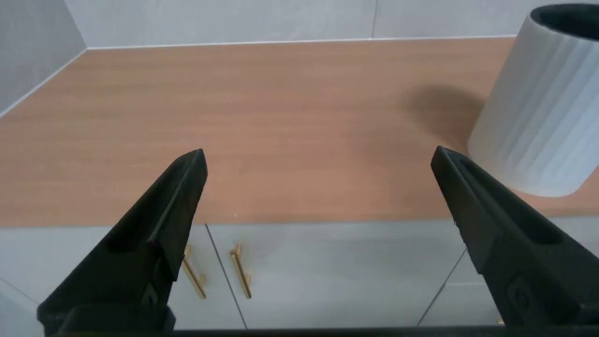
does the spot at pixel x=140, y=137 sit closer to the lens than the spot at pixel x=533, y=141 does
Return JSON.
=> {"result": false}
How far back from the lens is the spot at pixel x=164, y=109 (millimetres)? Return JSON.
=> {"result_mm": 597}
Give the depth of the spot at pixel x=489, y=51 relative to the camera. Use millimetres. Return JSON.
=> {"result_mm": 799}
